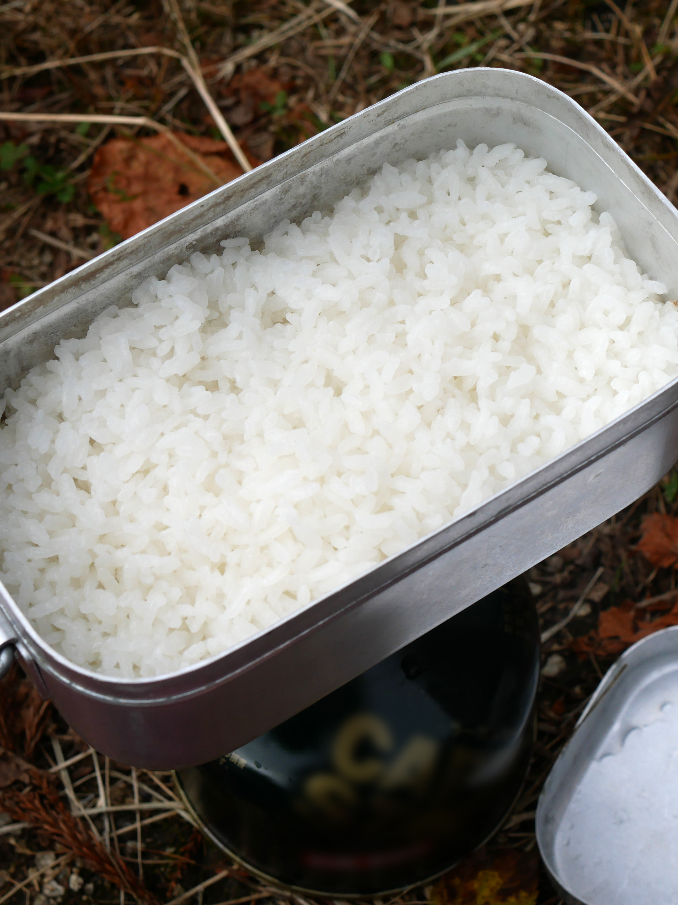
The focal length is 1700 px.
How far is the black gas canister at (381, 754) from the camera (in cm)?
41.4
